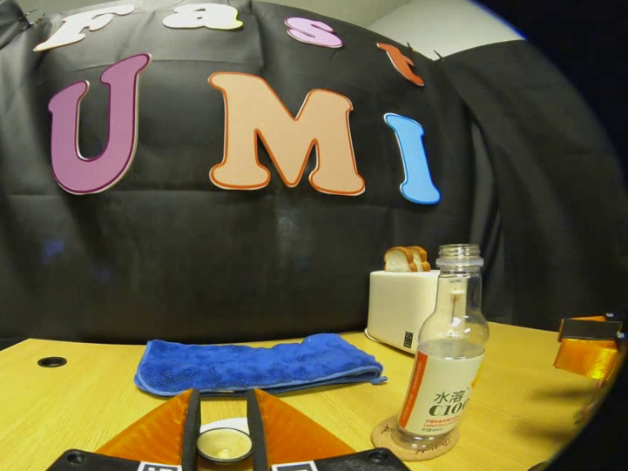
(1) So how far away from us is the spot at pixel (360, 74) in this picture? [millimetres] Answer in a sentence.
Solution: The spot at pixel (360, 74) sits about 669 mm away.
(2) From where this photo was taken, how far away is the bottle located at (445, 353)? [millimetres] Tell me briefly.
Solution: Looks like 174 mm.
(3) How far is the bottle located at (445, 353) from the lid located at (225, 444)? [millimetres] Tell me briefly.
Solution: Estimated: 162 mm.
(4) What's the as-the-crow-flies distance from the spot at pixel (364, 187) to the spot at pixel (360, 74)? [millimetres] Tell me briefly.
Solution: Around 402 mm.
